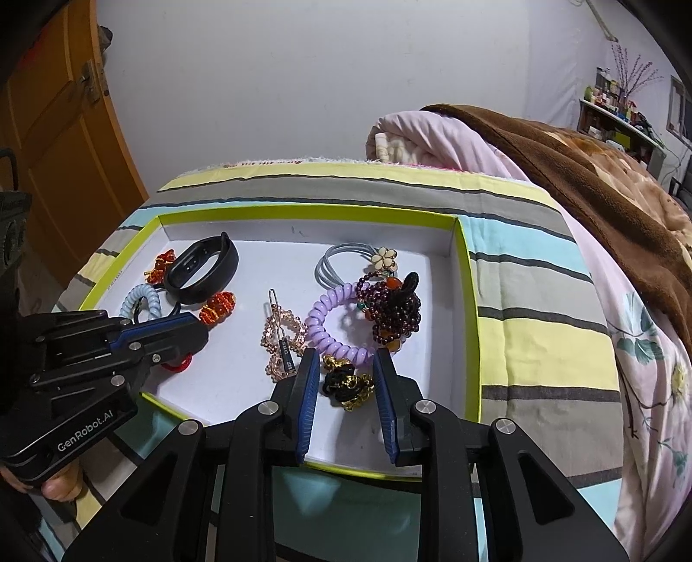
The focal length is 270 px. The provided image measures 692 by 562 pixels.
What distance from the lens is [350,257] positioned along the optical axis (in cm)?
18.5

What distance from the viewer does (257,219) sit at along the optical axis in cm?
19.7

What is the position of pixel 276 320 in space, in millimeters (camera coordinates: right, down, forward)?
(-39, 18, 150)

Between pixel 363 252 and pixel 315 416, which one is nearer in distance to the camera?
pixel 315 416

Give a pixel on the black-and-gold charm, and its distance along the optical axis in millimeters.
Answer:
(347, 384), 116 millimeters

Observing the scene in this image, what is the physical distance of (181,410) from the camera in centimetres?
11.7

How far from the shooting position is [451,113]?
0.43 meters

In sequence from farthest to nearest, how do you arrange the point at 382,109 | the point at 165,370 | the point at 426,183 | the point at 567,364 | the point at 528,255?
the point at 382,109
the point at 426,183
the point at 528,255
the point at 165,370
the point at 567,364

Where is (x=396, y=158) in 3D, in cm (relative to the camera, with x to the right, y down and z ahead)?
(10.8, -26.8, 48.9)

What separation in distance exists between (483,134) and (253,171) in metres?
0.41

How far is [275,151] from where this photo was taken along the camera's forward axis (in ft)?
3.50

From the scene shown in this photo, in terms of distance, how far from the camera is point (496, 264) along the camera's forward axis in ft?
0.55

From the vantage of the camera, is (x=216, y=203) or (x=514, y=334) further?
(x=216, y=203)

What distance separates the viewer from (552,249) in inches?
6.74

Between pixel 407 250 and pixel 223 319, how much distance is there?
0.438 feet

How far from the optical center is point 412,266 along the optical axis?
17.4cm

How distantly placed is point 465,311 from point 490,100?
1.55 metres

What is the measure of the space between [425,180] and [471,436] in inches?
9.99
